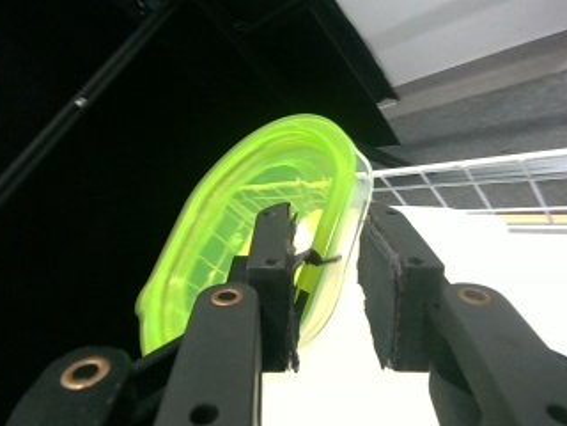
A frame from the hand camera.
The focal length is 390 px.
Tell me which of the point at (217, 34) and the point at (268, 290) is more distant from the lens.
point at (217, 34)
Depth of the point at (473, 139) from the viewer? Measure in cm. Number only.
145.3
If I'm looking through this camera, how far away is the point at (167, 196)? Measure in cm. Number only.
119.0
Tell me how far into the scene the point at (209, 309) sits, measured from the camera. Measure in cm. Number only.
6.8
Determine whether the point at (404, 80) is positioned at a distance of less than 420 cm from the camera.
yep
